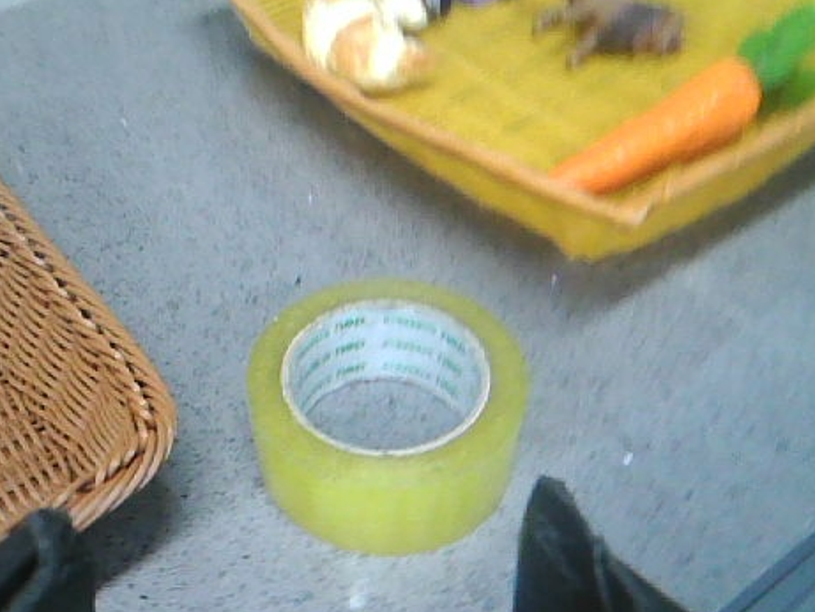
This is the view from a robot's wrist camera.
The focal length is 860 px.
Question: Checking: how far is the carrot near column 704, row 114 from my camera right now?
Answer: 44.5 cm

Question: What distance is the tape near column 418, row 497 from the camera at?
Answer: 31.1 cm

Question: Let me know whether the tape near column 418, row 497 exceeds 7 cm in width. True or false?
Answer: true

